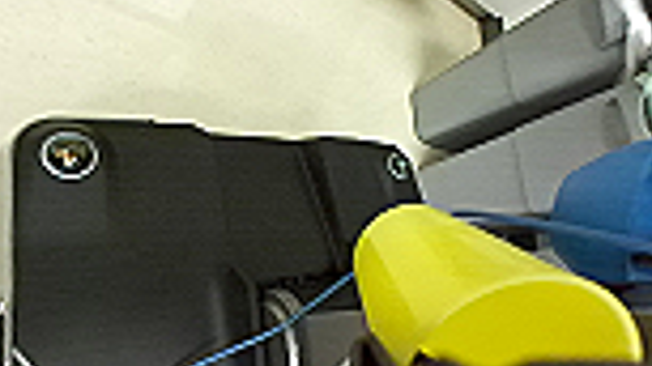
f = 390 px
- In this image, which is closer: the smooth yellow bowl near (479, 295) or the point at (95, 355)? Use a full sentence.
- In this photo, of the smooth yellow bowl near (479, 295) and the point at (95, 355), the one closer to the camera is the smooth yellow bowl near (479, 295).
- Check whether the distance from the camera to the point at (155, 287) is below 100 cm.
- yes
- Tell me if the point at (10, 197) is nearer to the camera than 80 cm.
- yes
